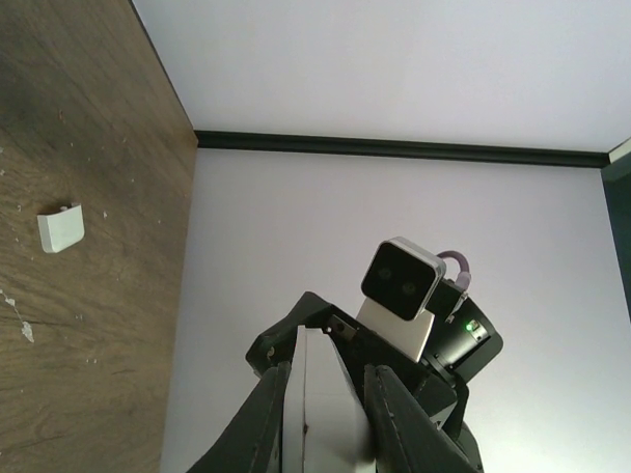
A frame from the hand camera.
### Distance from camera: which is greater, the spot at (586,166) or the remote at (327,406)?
The spot at (586,166).

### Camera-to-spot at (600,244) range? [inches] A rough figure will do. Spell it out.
Thirty-five inches.

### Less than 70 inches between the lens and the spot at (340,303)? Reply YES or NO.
YES.

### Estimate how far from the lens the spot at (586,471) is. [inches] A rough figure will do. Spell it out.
Thirty inches.

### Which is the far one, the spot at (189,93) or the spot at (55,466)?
The spot at (189,93).

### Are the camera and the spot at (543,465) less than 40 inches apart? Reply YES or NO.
YES.

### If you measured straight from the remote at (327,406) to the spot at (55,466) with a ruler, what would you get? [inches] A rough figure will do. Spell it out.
Eighteen inches.

